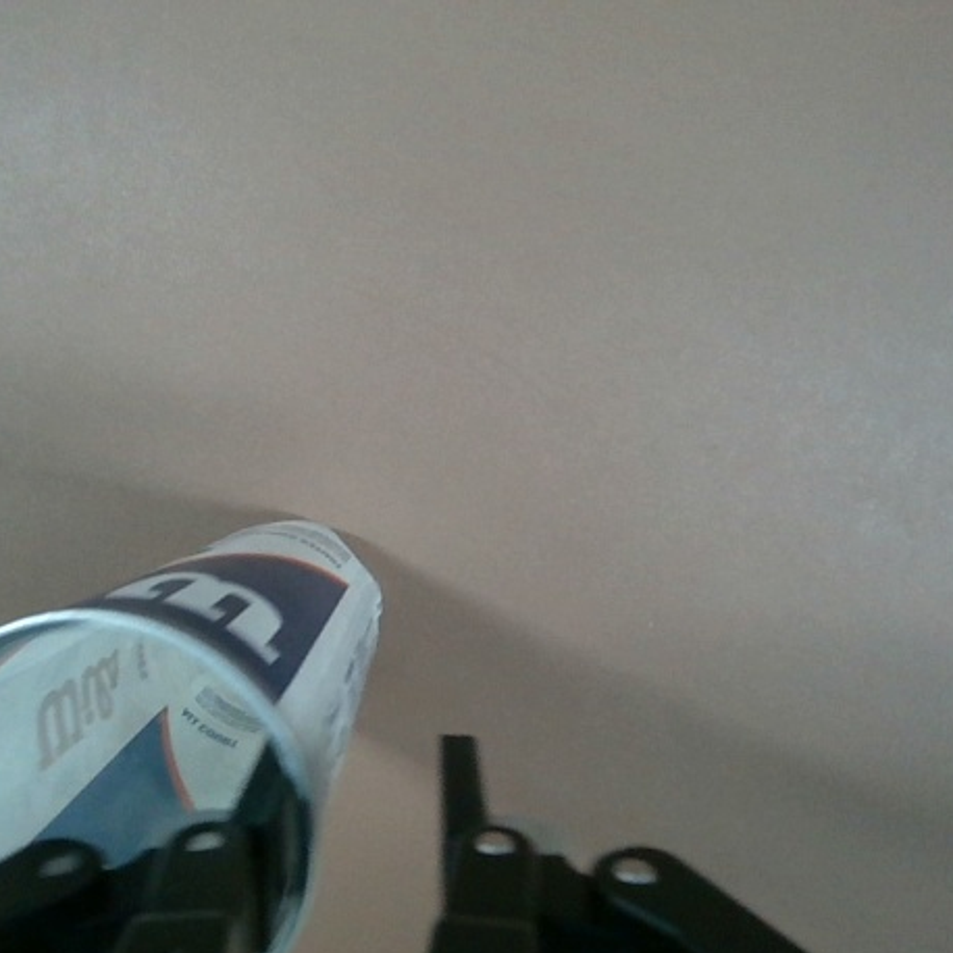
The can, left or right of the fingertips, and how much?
Left 63 millimeters.

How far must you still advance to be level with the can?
39 millimeters.

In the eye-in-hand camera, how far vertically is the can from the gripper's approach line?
Up 7 millimeters.

